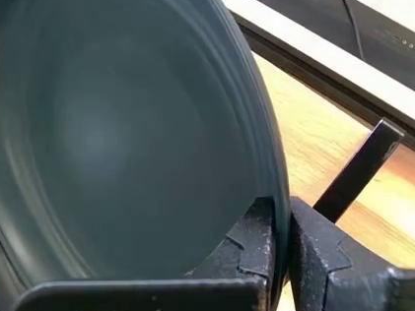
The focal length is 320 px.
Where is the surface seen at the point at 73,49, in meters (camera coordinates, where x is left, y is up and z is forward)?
(0.063, 0.051, 0.161)

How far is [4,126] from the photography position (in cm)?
19.3

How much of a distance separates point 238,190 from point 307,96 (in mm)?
77

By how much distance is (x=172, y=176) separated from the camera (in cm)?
14.1

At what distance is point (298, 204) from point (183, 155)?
0.056 m

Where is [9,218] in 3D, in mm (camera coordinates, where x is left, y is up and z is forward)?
(107, -35, 188)

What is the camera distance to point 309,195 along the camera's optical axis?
0.162 m

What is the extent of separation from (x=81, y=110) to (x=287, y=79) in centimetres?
10.8

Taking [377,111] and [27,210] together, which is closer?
[27,210]

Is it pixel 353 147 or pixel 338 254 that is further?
pixel 353 147

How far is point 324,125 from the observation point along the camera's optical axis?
0.161 meters

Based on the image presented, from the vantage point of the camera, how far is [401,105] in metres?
0.251

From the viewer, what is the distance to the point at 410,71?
57.0 centimetres

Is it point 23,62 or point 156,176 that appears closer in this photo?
point 156,176

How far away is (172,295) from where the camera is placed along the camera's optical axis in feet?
0.118

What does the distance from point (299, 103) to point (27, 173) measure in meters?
0.156

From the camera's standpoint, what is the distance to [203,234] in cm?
13.5
